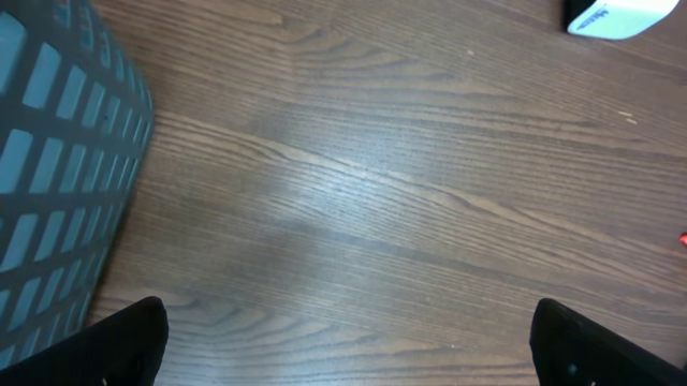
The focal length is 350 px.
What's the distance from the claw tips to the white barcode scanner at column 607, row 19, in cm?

~44.9 centimeters

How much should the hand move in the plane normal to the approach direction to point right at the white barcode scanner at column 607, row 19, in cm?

right: 27.9 centimeters, up: 7.7 centimeters

